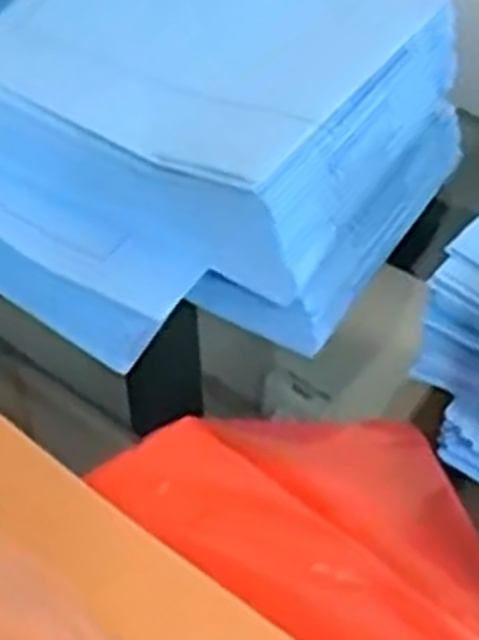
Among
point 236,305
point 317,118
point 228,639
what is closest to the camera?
point 228,639

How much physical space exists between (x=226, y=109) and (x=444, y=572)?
292 mm

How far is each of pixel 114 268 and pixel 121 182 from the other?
0.173 feet

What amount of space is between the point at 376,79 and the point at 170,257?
0.162 m

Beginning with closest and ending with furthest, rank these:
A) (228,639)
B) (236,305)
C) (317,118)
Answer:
(228,639), (317,118), (236,305)

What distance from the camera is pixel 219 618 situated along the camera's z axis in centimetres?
49.7

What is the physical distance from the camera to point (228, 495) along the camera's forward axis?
20.67 inches

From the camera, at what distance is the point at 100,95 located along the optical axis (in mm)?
709

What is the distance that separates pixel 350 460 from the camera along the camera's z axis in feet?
1.882

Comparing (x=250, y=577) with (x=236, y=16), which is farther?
(x=236, y=16)

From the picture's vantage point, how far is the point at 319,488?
21.69 inches

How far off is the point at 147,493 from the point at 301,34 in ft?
0.992

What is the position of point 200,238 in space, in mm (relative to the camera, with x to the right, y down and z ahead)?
(-23, -48, 651)

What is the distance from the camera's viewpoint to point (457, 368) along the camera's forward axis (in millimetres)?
635

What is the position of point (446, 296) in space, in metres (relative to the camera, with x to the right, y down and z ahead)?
(0.111, -0.013, 0.607)

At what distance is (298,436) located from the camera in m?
0.571

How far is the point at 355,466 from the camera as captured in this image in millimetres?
573

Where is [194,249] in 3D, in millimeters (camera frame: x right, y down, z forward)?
(-27, -42, 657)

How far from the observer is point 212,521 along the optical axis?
1.711 feet

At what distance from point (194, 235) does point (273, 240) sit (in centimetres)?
6.3

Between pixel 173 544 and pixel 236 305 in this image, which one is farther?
pixel 236 305

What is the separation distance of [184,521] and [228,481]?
0.028m

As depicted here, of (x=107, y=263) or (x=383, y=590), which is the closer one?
(x=383, y=590)
